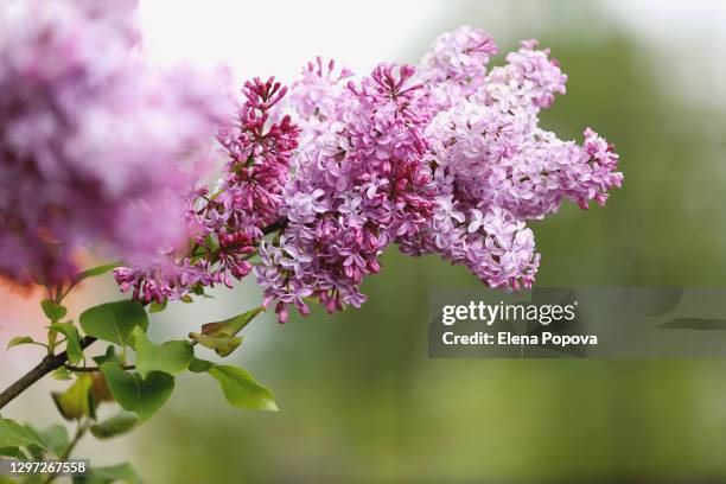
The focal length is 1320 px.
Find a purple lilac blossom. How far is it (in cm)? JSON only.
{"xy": [386, 177], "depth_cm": 51.4}
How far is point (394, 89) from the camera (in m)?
0.516
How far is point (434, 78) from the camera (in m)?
0.579
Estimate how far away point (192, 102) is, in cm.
36.2
